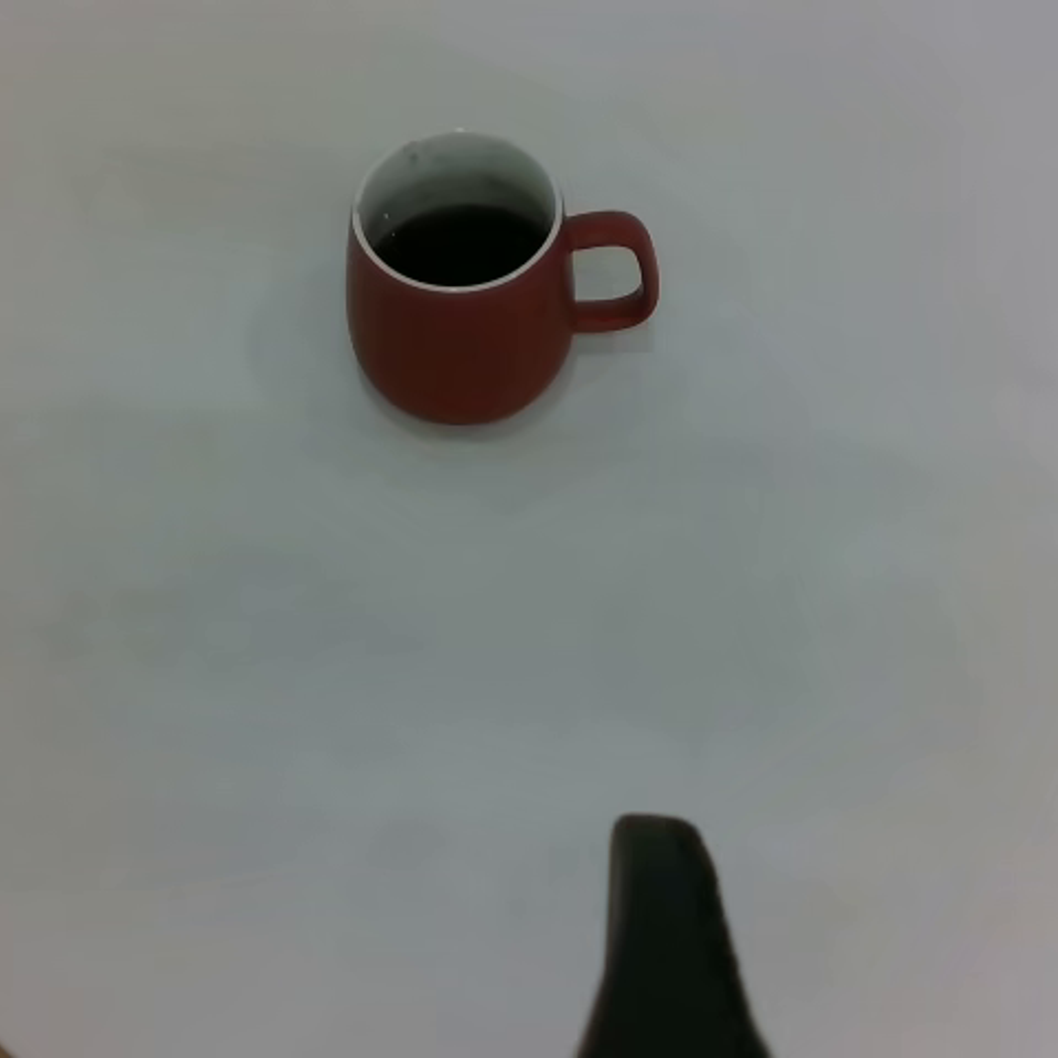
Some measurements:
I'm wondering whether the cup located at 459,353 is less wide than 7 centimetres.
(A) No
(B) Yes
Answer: A
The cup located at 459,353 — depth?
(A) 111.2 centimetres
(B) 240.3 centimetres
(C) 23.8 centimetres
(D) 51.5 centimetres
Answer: D
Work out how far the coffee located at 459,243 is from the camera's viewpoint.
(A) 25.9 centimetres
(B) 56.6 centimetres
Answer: B
